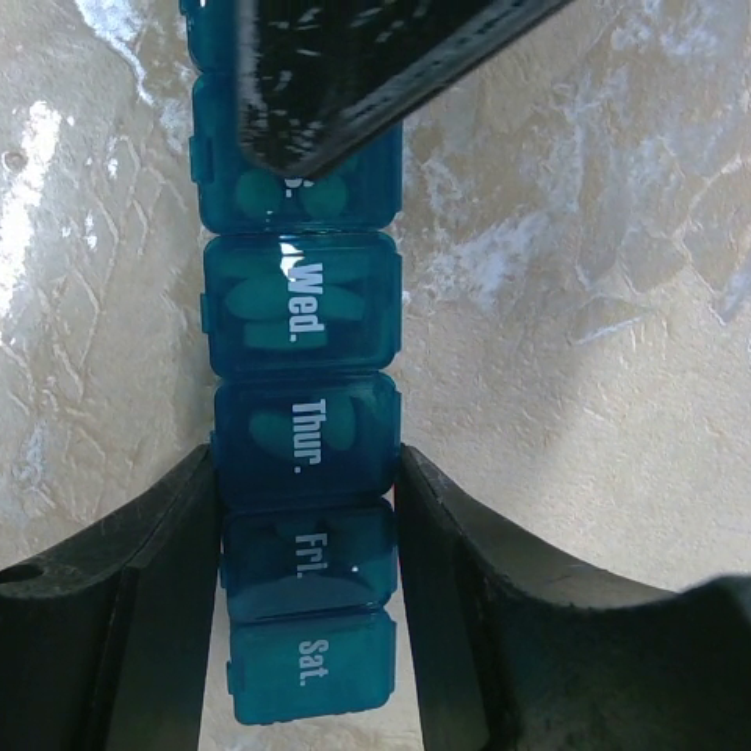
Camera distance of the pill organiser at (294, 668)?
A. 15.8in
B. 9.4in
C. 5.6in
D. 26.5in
C
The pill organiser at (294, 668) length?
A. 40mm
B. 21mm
A
